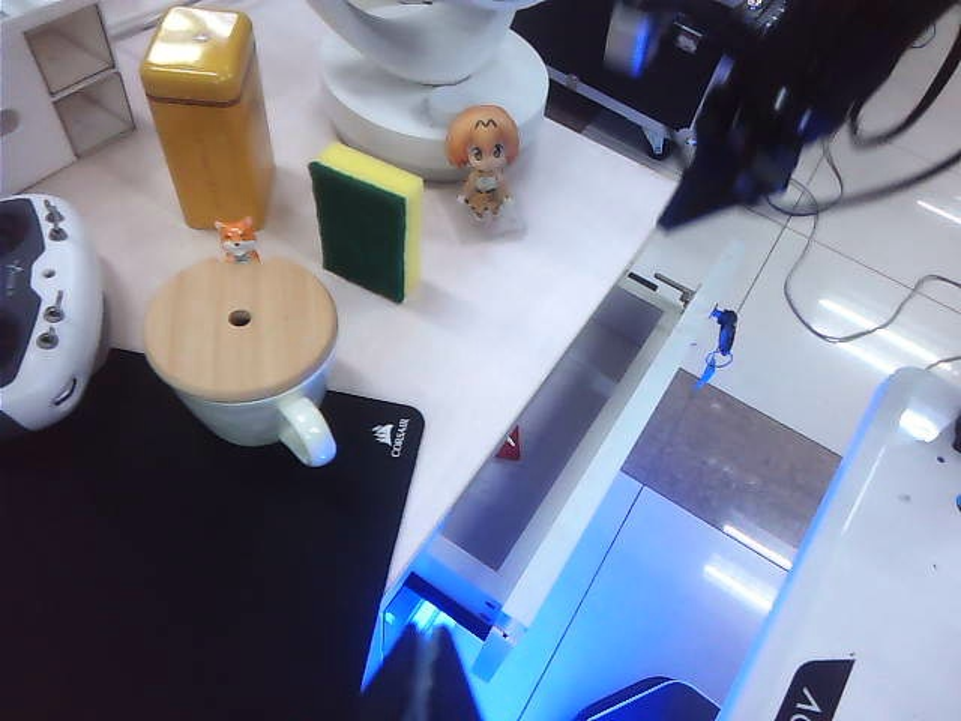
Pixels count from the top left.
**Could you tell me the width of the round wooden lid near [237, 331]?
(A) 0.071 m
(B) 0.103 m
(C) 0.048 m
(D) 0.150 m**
B

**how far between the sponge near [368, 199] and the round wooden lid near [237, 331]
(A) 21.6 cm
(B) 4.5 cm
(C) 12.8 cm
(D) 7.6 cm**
C

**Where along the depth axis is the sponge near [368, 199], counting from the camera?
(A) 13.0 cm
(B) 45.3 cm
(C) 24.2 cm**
B

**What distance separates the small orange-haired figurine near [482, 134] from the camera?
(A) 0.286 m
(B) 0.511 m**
B

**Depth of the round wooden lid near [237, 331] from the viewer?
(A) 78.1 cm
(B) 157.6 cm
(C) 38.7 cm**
C

